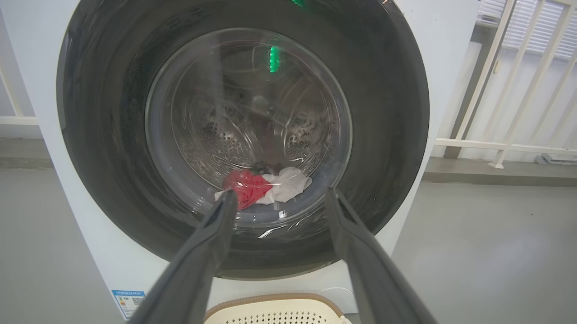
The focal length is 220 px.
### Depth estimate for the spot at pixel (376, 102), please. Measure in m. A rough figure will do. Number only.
0.28

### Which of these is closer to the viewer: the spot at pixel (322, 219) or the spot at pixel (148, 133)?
spot at pixel (148, 133)

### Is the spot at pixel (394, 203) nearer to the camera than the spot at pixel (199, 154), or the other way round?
spot at pixel (394, 203)

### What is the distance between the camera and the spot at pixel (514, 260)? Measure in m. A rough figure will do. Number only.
0.78

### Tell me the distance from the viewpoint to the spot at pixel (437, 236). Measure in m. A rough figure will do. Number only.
0.89

